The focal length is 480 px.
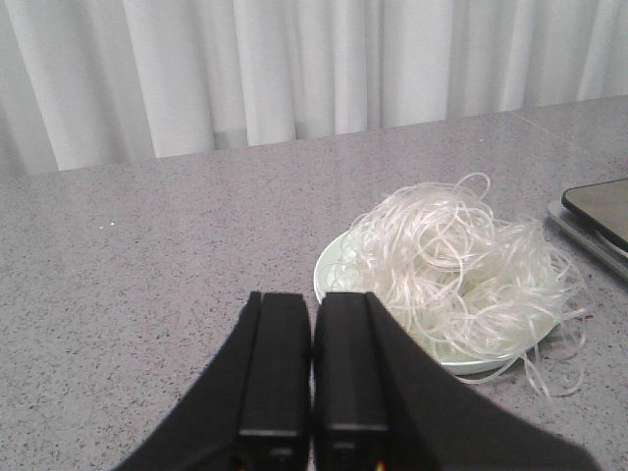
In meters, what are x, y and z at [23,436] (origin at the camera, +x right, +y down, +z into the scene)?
(-0.180, 0.137, 0.298)

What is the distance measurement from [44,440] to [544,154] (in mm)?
581

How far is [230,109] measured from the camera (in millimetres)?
709

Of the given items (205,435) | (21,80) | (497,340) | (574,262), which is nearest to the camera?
(205,435)

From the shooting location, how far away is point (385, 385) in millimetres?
83

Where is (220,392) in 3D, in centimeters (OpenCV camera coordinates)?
(-1.5, 2.9, 7.7)

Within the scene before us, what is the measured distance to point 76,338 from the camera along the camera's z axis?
0.372 meters

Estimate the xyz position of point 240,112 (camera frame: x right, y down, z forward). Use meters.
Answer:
(-0.109, -0.150, 0.710)

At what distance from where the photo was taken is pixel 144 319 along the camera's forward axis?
1.263 feet

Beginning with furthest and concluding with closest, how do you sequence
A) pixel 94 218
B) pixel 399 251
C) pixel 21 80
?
1. pixel 21 80
2. pixel 94 218
3. pixel 399 251

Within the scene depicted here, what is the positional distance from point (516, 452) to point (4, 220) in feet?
2.031

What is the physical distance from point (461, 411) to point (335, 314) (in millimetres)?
40

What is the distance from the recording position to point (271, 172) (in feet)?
2.016

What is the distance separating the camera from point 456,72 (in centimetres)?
72.8

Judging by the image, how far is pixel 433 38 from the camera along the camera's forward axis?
672 millimetres

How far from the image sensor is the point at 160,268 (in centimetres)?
44.6

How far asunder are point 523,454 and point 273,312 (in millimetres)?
57

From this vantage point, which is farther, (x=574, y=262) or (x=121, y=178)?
(x=121, y=178)

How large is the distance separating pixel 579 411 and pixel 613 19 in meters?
0.658

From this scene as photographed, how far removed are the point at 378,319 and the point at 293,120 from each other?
64.0cm

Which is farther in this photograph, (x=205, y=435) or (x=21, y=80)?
(x=21, y=80)

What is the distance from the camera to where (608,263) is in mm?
385

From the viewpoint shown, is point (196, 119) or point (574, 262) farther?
point (196, 119)
